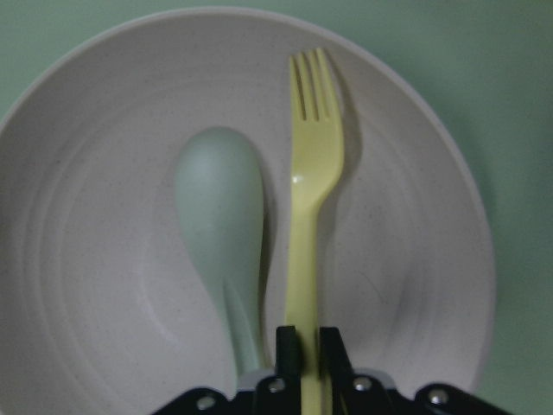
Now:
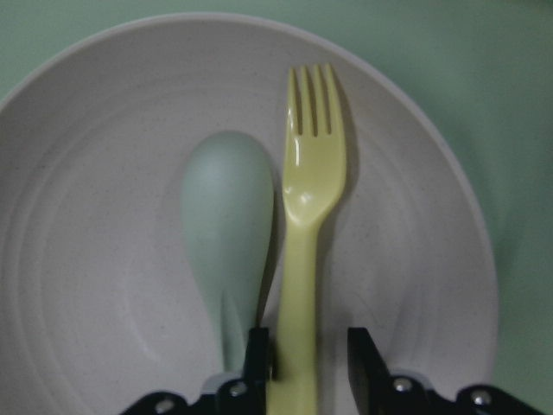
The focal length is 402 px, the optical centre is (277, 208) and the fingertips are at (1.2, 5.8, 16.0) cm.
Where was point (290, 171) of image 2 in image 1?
[294, 157]
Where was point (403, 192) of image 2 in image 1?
[403, 173]
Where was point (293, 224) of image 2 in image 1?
[296, 206]
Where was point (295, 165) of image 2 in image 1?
[301, 148]
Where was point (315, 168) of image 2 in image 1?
[317, 150]
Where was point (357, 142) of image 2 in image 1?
[358, 127]
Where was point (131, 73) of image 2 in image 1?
[139, 67]
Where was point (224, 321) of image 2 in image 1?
[228, 305]
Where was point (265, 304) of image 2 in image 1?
[266, 287]
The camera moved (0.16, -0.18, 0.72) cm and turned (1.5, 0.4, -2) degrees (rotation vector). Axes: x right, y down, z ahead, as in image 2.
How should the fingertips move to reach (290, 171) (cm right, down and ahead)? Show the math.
Same point in image 1: (294, 157)
Lens distortion: small
Without the rotation = (294, 157) rotated by (-1.5, -0.4, 2) degrees = (293, 168)
Parallax in x = 293 - 290 = 3 px, too small to triangulate
Estimated depth: about 14.9 cm
Right of the camera = (x - centre x) * depth / focal length = (290 - 277) * 14.9 / 402 = 0.5 cm
Down from the camera = (y - centre y) * depth / focal length = (171 - 208) * 14.9 / 402 = -1.4 cm
From the fingertips = (right, down, depth) - fingertips = (0.5, -1.4, 14.9) - (1.2, 5.8, 16.0) = (-0.7, -7.2, -1.1) cm
Between the fingers? no
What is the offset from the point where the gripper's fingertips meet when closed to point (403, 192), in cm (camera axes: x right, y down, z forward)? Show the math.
Same point in image 1: (403, 173)
Lens distortion: small
Without the rotation = (403, 173) rotated by (-1.5, -0.4, 2) degrees = (401, 188)
Parallax in y = 188 - 192 = -4 px, too small to triangulate
Estimated depth: about 14.4 cm
Right of the camera = (x - centre x) * depth / focal length = (403 - 277) * 14.4 / 402 = 4.5 cm
Down from the camera = (y - centre y) * depth / focal length = (192 - 208) * 14.4 / 402 = -0.6 cm
From the fingertips = (right, down, depth) - fingertips = (4.5, -0.6, 14.4) - (1.2, 5.8, 16.0) = (3.3, -6.4, -1.6) cm
Between the fingers? no
